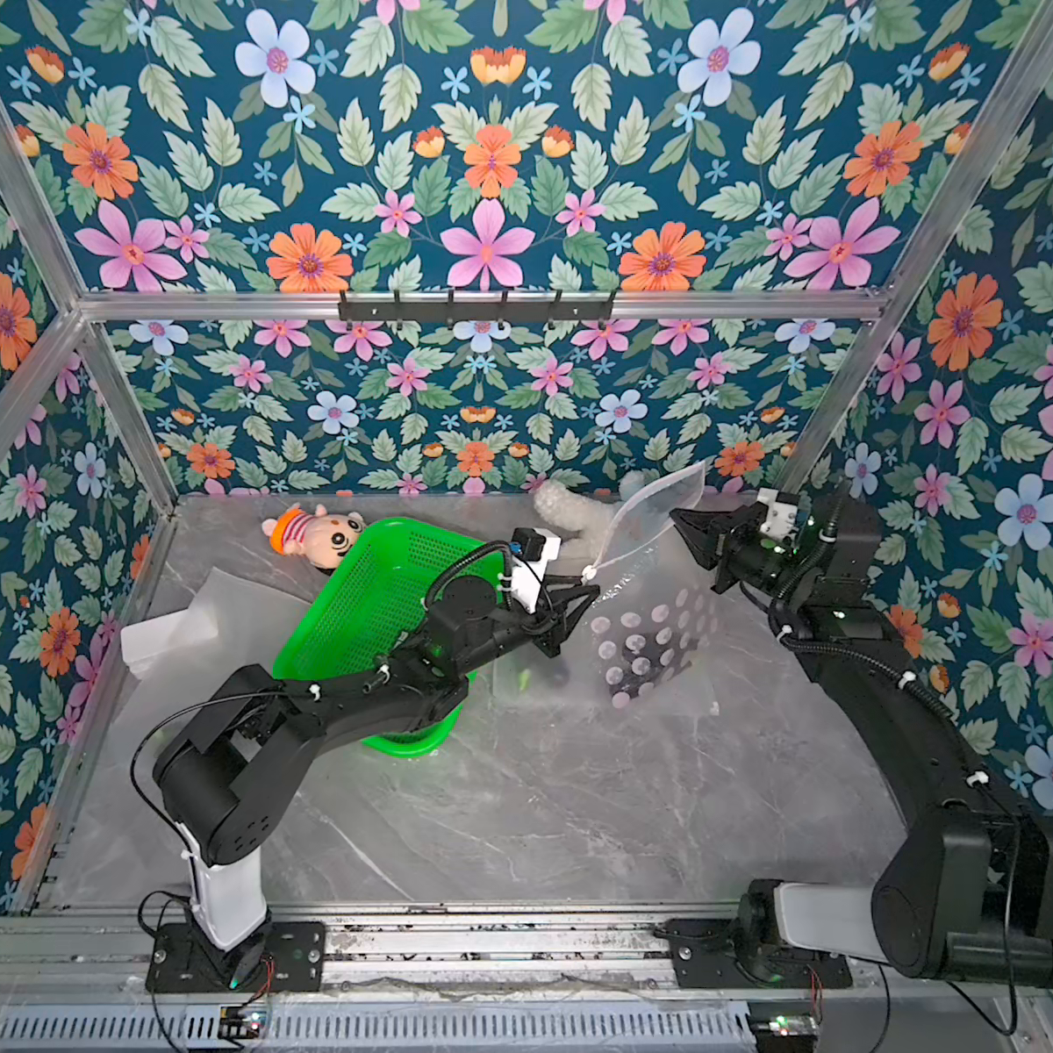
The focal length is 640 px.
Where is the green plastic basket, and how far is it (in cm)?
(372, 594), 106.0 cm
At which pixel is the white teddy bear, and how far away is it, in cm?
(568, 514), 106.9 cm
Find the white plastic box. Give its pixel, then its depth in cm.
(140, 643), 96.9 cm
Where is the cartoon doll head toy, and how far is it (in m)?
(327, 540), 1.057 m
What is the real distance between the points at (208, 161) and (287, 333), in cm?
25.0
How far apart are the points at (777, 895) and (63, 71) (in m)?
1.192
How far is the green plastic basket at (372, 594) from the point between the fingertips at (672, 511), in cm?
49.5
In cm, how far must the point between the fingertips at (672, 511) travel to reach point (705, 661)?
30.2
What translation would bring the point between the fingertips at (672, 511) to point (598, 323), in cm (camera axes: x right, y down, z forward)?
-5.5, -28.6, 14.9
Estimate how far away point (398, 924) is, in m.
0.783
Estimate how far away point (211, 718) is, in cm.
50.8
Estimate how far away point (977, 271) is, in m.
0.823
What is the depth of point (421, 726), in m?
0.662
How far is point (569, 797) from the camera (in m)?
0.877
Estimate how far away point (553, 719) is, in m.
0.940
